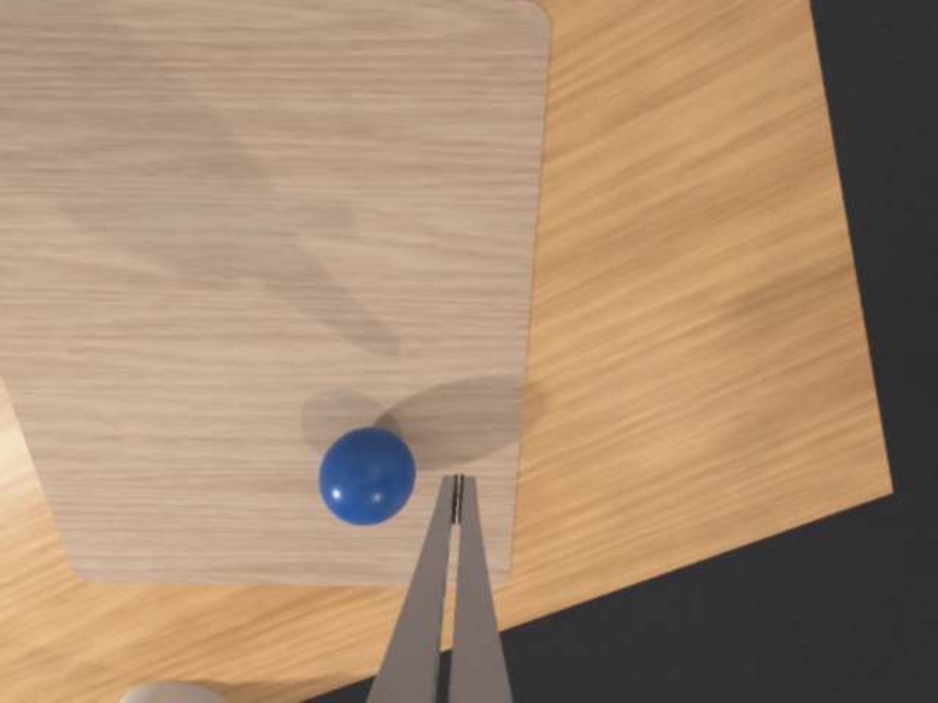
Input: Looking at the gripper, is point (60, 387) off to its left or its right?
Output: It's left for point (60, 387).
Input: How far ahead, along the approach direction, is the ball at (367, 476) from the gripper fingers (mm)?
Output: 24 millimeters or so.
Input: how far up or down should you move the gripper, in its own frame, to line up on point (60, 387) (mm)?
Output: Point (60, 387) is 12 millimeters up.
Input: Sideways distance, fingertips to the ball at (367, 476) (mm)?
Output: Just about 42 millimeters left.
